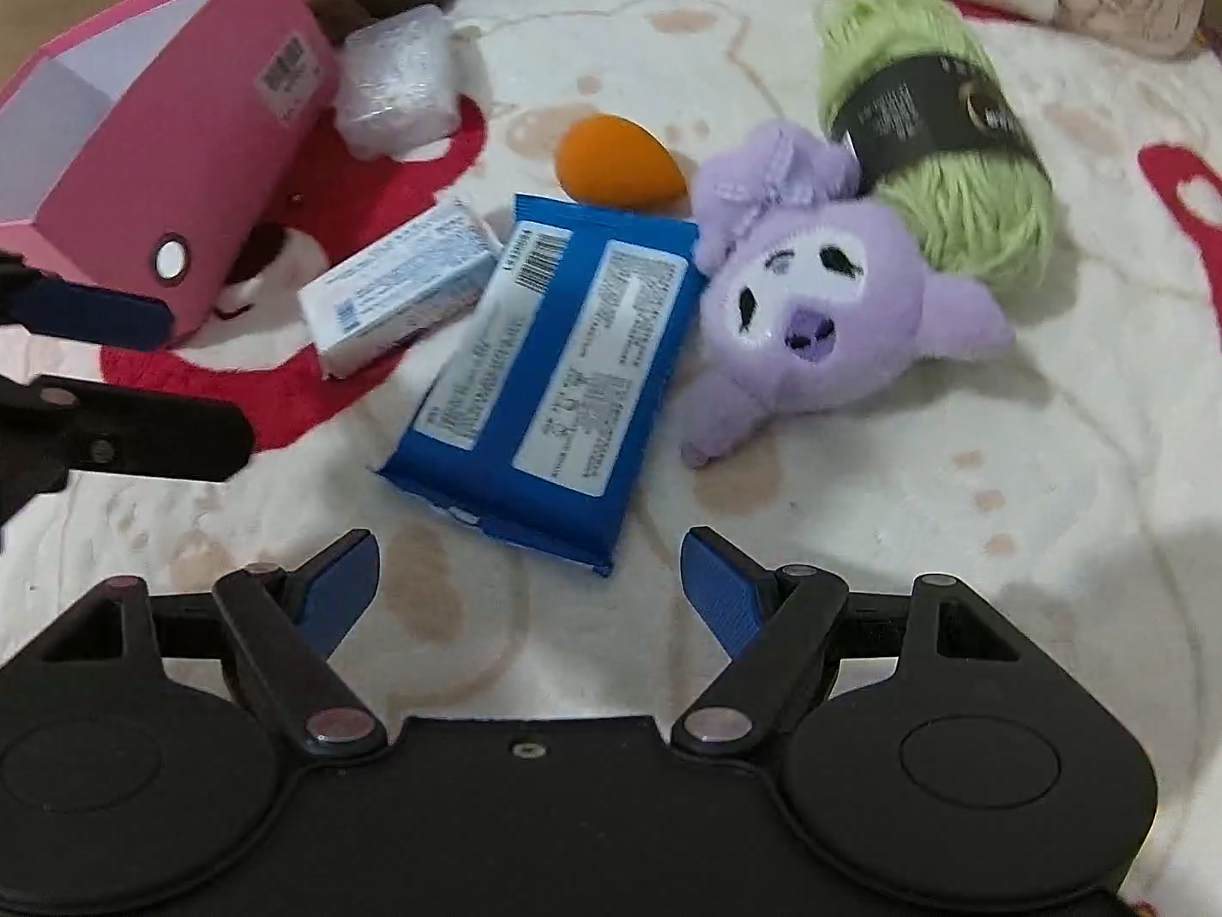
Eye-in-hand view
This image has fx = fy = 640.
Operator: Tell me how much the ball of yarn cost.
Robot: Can't tell from the photo.
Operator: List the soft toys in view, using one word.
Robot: Plush
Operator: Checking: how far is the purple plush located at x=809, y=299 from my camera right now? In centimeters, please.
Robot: approximately 16.5 cm
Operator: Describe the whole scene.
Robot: Several small items lie on a white patterned blanket with red areas, including a blue packet, a small white box, a purple plush toy, green yarn and an orange egg-shaped object. A pink box and a clear plastic-wrapped item sit toward the upper left. Black gripper parts with blue pads show along the bottom and left edges.
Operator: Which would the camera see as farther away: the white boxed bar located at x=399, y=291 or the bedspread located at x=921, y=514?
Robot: the white boxed bar
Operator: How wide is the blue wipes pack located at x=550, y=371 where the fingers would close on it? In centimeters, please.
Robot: approximately 7.1 cm
